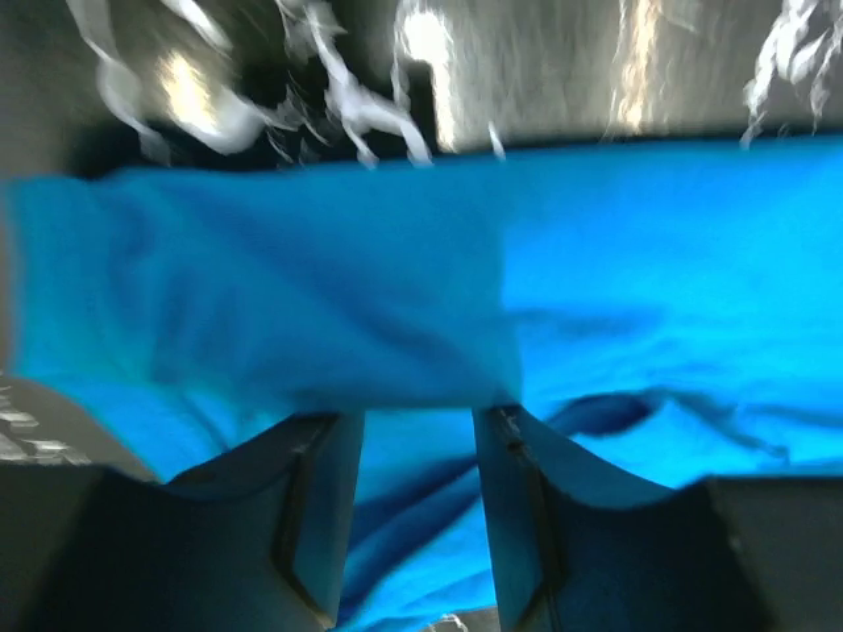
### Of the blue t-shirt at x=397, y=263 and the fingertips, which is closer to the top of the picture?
The blue t-shirt at x=397, y=263

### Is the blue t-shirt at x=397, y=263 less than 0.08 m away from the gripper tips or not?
Yes

